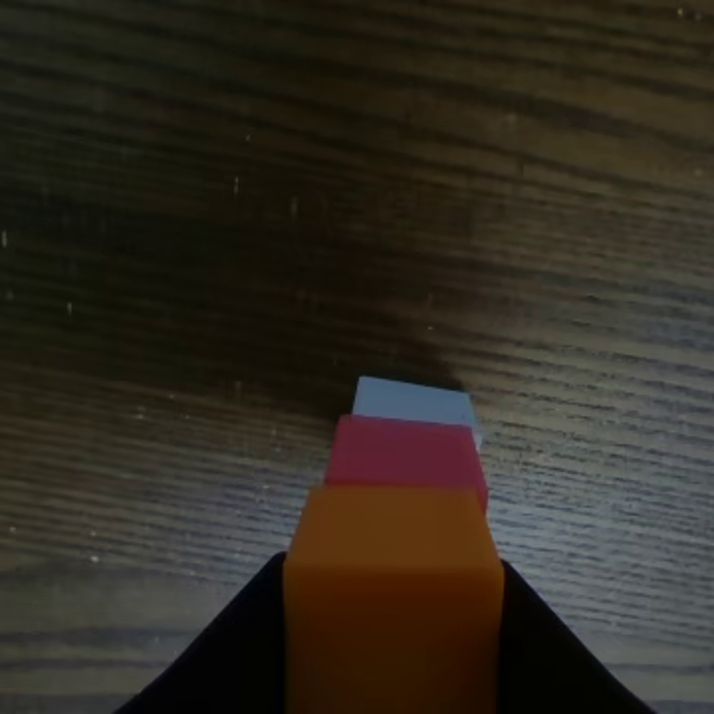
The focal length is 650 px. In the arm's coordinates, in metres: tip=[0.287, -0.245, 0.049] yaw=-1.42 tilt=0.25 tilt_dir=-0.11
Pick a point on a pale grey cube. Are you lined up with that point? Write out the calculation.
Pale grey cube: pixel (413, 403)
Spot straight below the gripper: (383, 596)
Error right in the image ≈ 0.006 m
Error up in the image ≈ 0.015 m
Image right, in the arm's axes = (cos(yaw), sin(yaw)) = (cos(-1.42), sin(-1.42)) = (0.150, -0.989)
Image up, in the arm's axes = (-sin(yaw), cos(yaw)) = (0.989, 0.150)
Move = error right · image right + error up · image up = 0.006 · (0.150, -0.989) + 0.015 · (0.989, 0.150) = (0.016, -0.004) m
Goal = tip + move = (0.287, -0.245) + (0.016, -0.004) = (0.303, -0.249) m
Distance to move = √(0.016² + (-0.004)²) = 0.016 m
Lined up (within 0.02 m)? 0.016 < 0.02, so yes
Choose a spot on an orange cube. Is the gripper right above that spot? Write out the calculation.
Orange cube: pixel (395, 592)
Spot straight below the gripper: (383, 596)
Error right in the image ≈ 0.001 m
Error up in the image ≈ 0.013 m
Image right, in the arm's axes = (cos(yaw), sin(yaw)) = (cos(-1.42), sin(-1.42)) = (0.150, -0.989)
Image up, in the arm's axes = (-sin(yaw), cos(yaw)) = (0.989, 0.150)
Move = error right · image right + error up · image up = 0.001 · (0.150, -0.989) + 0.013 · (0.989, 0.150) = (0.013, 0.001) m
Goal = tip + move = (0.287, -0.245) + (0.013, 0.001) = (0.300, -0.244) m
Distance to move = √(0.013² + 0.001²) = 0.013 m
Lined up (within 0.02 m)? 0.013 < 0.02, so yes
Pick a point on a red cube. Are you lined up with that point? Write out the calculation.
Red cube: pixel (407, 455)
Spot straight below the gripper: (383, 596)
Error right in the image ≈ 0.003 m
Error up in the image ≈ 0.016 m
Image right, in the arm's axes = (cos(yaw), sin(yaw)) = (cos(-1.42), sin(-1.42)) = (0.150, -0.989)
Image up, in the arm's axes = (-sin(yaw), cos(yaw)) = (0.989, 0.150)
Move = error right · image right + error up · image up = 0.003 · (0.150, -0.989) + 0.016 · (0.989, 0.150) = (0.016, -0.001) m
Goal = tip + move = (0.287, -0.245) + (0.016, -0.001) = (0.303, -0.246) m
Distance to move = √(0.016² + (-0.001)²) = 0.016 m
Lined up (within 0.02 m)? 0.016 < 0.02, so yes
